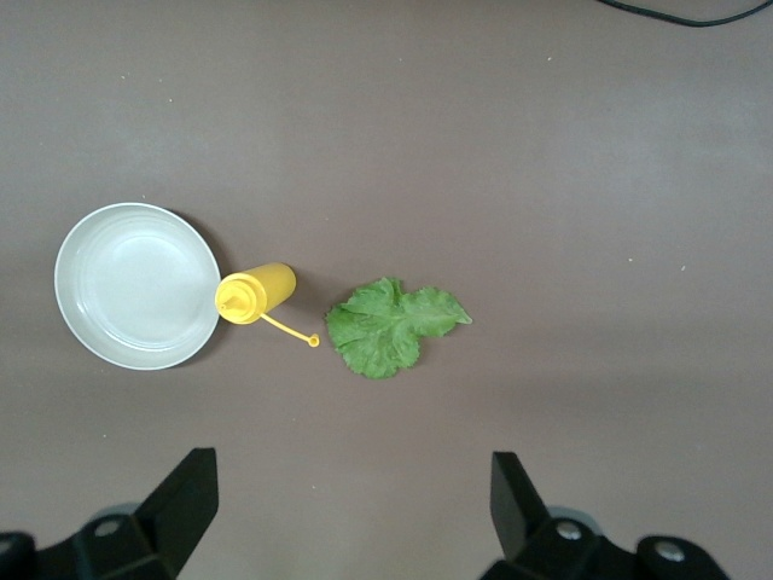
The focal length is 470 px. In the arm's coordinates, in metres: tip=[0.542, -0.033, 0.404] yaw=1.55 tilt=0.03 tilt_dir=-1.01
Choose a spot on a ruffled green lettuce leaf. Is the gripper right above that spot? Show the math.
Ruffled green lettuce leaf: pixel (389, 324)
Where the gripper would land: (384, 300)
Error right in the picture ~ 0.006 m
Error up in the picture ~ -0.030 m
Picture right, in the arm's axes = (cos(yaw), sin(yaw)) = (cos(1.55), sin(1.55)) = (0.021, 1.000)
Picture up, in the arm's axes = (-sin(yaw), cos(yaw)) = (-1.000, 0.021)
Move = error right * picture right + error up * picture up = 0.006 * (0.021, 1.000) + (-0.030) * (-1.000, 0.021) = (0.030, 0.005) m
New position = tip + move = (0.542, -0.033) + (0.030, 0.005) = (0.572, -0.028) m
Distance to move = sqrt(0.030**2 + 0.005**2) = 0.030 m
Lined up (within 0.02 m)? 0.030 >= 0.02, so no
